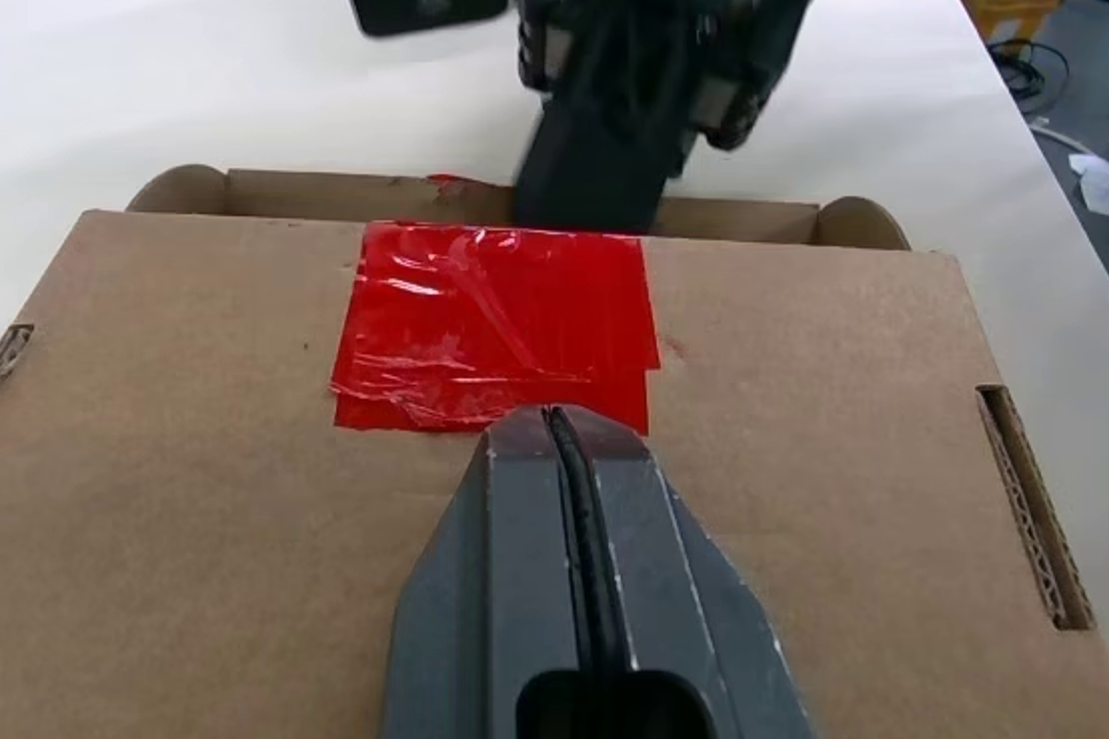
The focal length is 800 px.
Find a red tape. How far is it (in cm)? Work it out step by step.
Position in the image: (471, 323)
Opposite edges: (345, 324), (653, 335)
Apparent size = sqrt((653 - 345)^2 + (335 - 324)^2) = 308 px
Physical size: about 4.5 cm
Depth = focal length * physical size / apparent size = 800 * 4.5 / 308 = 11.7 cm
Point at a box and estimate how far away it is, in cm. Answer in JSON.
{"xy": [133, 577], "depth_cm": 9.3}
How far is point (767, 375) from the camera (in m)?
0.11
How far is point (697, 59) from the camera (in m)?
0.15
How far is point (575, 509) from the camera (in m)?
0.07
